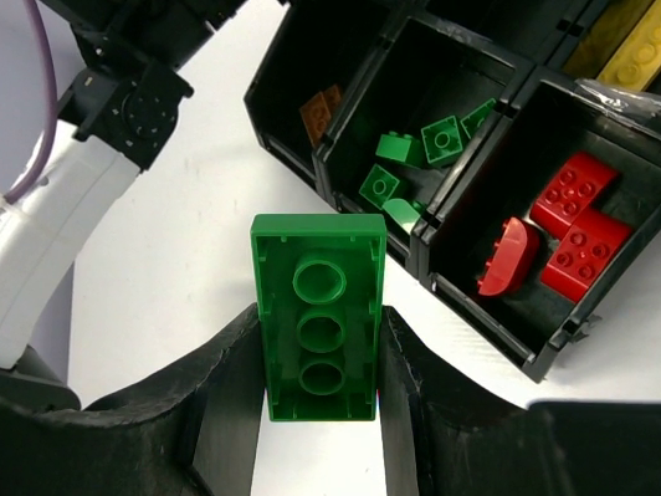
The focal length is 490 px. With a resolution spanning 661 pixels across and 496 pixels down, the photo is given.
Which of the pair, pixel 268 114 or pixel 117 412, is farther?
pixel 268 114

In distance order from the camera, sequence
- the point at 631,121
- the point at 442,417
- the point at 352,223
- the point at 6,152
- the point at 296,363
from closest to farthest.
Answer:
the point at 442,417 → the point at 352,223 → the point at 296,363 → the point at 631,121 → the point at 6,152

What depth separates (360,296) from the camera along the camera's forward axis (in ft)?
0.421

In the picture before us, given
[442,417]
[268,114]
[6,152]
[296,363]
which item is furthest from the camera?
[6,152]

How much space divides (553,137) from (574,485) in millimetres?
391

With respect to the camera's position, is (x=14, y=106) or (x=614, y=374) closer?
(x=614, y=374)

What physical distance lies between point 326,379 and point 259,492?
0.447m

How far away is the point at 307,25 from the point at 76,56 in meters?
0.610

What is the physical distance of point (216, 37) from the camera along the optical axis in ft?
2.105

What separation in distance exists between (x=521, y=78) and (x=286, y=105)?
0.842ft

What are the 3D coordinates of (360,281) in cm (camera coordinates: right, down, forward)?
(0.8, 0.9, 12.6)

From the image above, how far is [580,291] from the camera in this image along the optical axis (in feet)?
1.051

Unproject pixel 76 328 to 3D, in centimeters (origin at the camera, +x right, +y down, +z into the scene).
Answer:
(-39.9, 12.7, 76.8)

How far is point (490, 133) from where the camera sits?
32.9cm

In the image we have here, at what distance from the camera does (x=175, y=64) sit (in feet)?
1.253

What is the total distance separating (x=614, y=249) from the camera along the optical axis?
1.017ft

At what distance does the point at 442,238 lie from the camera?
356 mm

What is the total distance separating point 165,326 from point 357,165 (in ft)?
1.164

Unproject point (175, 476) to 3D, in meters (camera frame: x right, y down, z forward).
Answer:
(-0.021, 0.031, 0.066)

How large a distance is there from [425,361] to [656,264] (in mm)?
315

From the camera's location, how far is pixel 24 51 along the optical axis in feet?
2.658

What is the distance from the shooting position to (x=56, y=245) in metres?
0.356

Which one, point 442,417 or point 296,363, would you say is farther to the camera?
point 296,363
